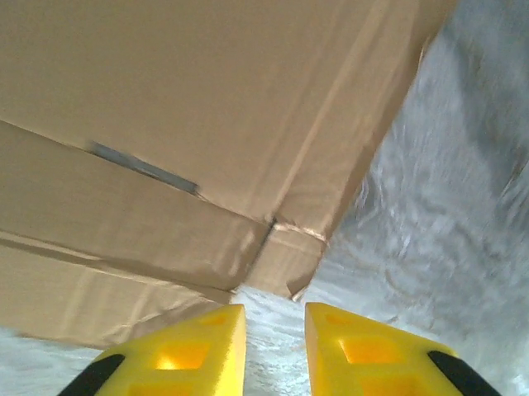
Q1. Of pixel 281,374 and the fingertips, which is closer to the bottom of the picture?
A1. Pixel 281,374 is nearer the bottom of the picture than the fingertips.

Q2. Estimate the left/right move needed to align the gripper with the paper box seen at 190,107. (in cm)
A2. Roughly 4.4cm left for the paper box seen at 190,107.

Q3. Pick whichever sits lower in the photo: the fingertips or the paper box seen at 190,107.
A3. The fingertips are lower in the photo.

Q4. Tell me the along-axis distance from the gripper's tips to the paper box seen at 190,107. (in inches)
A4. It's 4.2in.

